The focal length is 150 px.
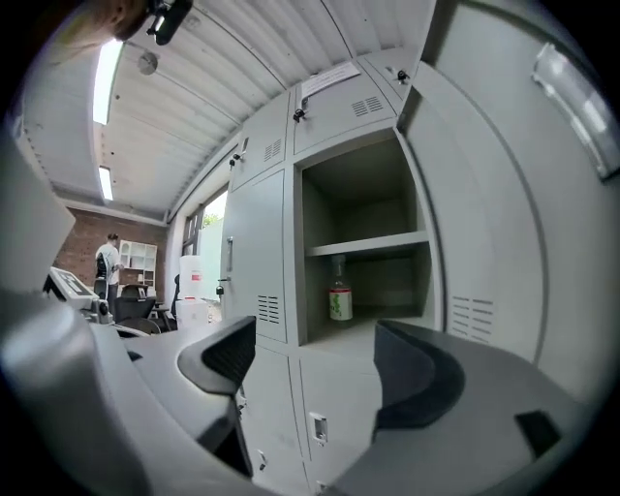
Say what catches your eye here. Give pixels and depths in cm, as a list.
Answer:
- green label (340, 298): 36.5 cm

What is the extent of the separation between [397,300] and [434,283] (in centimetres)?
41.0

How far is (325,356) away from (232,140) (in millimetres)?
2185

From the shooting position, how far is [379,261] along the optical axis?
22.41 inches

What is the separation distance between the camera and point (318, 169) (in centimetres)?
35.6

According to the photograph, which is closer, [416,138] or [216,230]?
[416,138]

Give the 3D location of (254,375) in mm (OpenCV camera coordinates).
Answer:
(-160, 352, 314)

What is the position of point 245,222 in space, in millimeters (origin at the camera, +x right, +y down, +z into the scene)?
(-193, -76, 399)

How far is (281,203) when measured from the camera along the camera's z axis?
33.5cm

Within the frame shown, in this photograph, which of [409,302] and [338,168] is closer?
[338,168]

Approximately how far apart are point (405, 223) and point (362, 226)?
17.9cm

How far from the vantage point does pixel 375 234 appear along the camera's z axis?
0.59 metres

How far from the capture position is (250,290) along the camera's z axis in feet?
1.15

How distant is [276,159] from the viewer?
14.70 inches

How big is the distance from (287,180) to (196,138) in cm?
233.5

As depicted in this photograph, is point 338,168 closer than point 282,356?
No

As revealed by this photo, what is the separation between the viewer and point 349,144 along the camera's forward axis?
275 mm

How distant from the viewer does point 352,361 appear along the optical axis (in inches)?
8.22
